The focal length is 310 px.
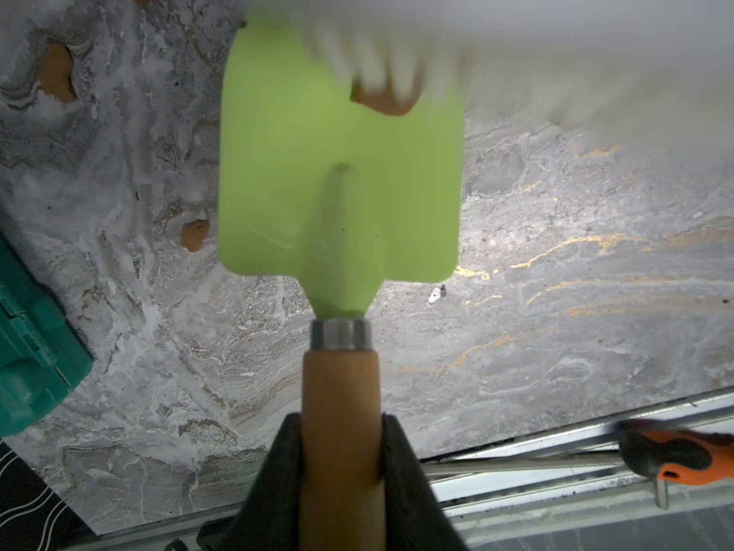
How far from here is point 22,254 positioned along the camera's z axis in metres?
0.204

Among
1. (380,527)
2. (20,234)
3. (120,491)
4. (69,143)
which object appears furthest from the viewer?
(120,491)

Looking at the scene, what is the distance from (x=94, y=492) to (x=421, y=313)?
375 millimetres

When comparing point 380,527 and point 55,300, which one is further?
point 55,300

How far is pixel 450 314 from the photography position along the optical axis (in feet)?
0.655

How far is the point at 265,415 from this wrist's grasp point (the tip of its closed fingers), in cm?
17.6

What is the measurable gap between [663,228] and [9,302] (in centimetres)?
39.1

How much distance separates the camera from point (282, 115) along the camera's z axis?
8.6 centimetres

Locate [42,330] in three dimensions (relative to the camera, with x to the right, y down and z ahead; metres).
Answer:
(-0.225, 0.036, 0.200)

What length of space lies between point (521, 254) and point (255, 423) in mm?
227

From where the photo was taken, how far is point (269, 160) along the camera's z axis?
8.7 centimetres

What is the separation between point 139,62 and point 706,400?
0.385m

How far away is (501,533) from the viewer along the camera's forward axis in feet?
0.870

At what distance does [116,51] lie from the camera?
0.153m

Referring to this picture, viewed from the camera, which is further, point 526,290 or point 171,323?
point 171,323

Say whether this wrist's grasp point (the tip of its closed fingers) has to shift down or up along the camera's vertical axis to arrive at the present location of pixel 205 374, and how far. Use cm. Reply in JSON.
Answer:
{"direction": "down", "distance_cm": 2.5}

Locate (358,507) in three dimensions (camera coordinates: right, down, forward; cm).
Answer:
(-0.2, 4.4, 6.5)

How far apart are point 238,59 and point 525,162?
0.143 m

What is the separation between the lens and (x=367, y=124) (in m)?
0.092

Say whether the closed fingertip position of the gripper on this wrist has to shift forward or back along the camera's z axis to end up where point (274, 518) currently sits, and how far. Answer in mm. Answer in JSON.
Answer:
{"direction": "back", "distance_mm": 41}

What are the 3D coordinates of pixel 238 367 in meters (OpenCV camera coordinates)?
(-0.098, 0.064, 0.228)

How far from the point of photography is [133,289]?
209mm

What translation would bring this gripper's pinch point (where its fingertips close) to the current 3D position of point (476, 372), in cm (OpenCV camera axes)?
(7.9, 1.4, 11.8)

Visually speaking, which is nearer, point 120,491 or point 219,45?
point 219,45

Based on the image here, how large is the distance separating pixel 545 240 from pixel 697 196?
0.071 metres

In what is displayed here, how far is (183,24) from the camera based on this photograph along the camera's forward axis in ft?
0.480

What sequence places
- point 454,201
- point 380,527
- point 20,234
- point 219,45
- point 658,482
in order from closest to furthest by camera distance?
point 380,527 → point 454,201 → point 219,45 → point 20,234 → point 658,482
